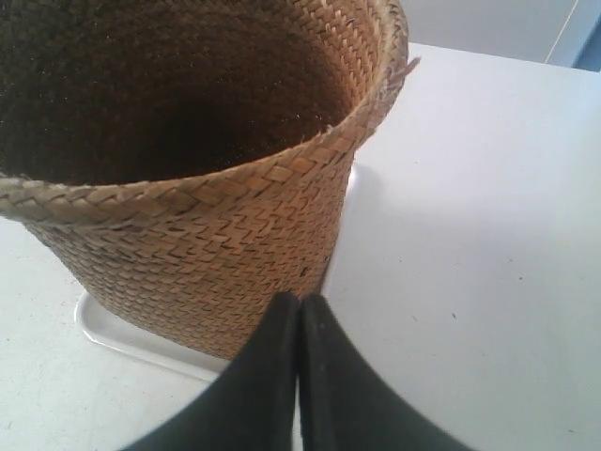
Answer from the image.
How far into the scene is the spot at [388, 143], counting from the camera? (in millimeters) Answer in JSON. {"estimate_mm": 534}
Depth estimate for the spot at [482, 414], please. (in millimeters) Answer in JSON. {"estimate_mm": 353}
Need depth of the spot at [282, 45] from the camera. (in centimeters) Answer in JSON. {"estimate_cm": 35.9}
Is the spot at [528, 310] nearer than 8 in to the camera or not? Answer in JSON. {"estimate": false}
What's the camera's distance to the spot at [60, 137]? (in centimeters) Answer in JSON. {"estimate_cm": 34.0}
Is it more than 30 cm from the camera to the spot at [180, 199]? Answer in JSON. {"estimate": false}
